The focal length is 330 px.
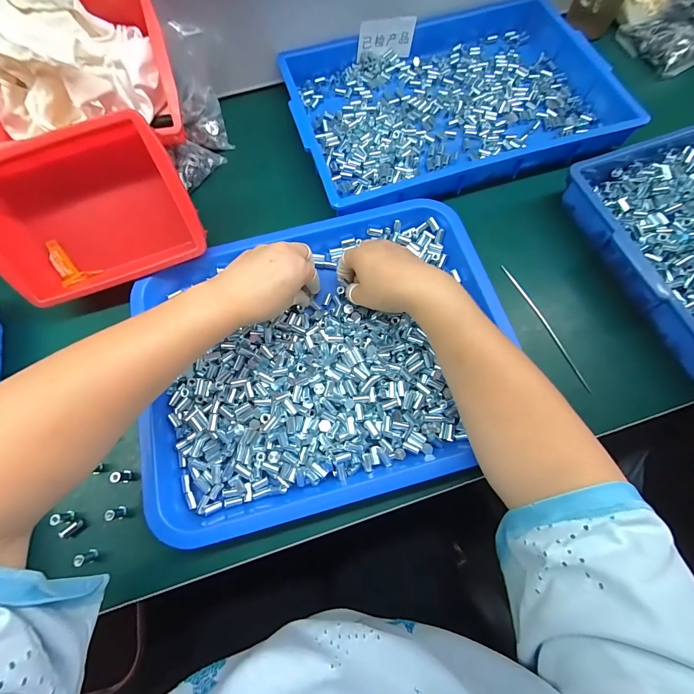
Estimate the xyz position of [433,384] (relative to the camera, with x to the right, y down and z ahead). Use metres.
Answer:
(0.087, 0.038, 0.335)

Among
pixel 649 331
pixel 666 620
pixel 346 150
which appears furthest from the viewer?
pixel 346 150

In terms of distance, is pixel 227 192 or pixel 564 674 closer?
pixel 564 674

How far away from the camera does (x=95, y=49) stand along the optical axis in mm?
330

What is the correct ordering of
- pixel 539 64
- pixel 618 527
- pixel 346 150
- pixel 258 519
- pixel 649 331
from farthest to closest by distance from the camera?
pixel 539 64
pixel 346 150
pixel 649 331
pixel 258 519
pixel 618 527

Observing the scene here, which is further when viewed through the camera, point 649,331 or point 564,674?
point 649,331

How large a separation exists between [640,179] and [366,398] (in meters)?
0.43

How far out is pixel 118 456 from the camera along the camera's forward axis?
0.35 m

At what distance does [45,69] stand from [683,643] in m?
0.66

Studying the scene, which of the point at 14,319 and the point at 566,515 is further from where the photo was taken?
the point at 14,319

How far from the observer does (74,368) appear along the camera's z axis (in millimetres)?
207

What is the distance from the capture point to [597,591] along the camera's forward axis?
198 mm

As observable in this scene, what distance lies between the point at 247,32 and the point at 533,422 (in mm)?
743

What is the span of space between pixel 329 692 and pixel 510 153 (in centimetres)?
57.5

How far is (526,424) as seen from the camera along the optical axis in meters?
0.25

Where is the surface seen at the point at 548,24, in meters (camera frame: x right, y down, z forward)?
(0.306, -0.491, 0.501)

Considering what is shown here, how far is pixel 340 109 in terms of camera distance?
483 millimetres

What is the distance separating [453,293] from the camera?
0.896 feet

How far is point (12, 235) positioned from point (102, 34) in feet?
0.75

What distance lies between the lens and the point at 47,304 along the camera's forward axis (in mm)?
363

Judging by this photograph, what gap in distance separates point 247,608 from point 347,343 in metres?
0.46

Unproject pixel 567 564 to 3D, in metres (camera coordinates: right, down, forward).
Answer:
(0.144, 0.141, 0.215)

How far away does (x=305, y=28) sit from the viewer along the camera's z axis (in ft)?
1.98
